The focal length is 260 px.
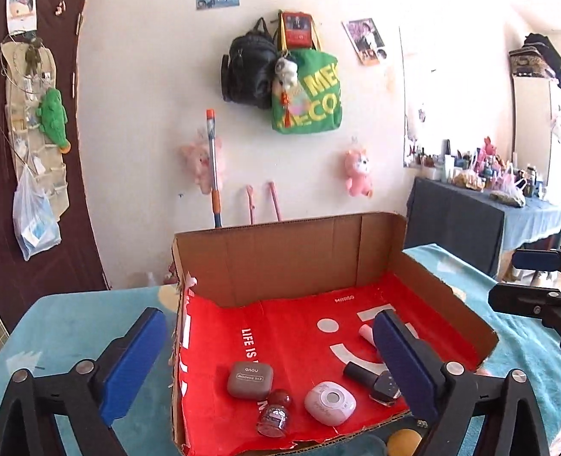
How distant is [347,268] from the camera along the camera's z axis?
0.431 m

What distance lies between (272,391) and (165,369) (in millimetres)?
147

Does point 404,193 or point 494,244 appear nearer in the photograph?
point 494,244

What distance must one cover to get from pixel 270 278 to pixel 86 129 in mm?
1240

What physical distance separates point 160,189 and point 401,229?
1.109 metres

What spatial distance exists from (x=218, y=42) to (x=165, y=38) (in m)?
0.260

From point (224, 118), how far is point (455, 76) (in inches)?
59.75

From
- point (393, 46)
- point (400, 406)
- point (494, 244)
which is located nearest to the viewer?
point (400, 406)

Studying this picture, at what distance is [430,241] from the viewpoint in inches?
51.63

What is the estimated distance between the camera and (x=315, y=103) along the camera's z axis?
102.0 cm

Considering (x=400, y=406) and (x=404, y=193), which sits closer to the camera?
(x=400, y=406)

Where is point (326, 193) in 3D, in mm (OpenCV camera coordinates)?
(239, -182, 1351)

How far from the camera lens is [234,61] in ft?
2.799

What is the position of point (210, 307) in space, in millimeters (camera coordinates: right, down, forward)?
(-104, 118, 371)

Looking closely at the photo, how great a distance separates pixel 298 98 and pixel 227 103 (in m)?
0.335

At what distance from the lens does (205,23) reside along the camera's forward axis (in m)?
0.935

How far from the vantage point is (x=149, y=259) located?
1290 mm

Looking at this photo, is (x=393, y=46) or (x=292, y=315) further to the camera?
(x=393, y=46)

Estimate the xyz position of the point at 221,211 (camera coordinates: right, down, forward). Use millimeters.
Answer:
(-288, -84, 1273)

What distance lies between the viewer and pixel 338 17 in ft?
3.380

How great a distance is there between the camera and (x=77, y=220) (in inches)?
39.46

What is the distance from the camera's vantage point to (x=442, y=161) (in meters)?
1.324

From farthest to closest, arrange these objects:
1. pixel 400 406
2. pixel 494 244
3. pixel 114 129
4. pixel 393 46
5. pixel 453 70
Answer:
pixel 453 70, pixel 393 46, pixel 114 129, pixel 494 244, pixel 400 406
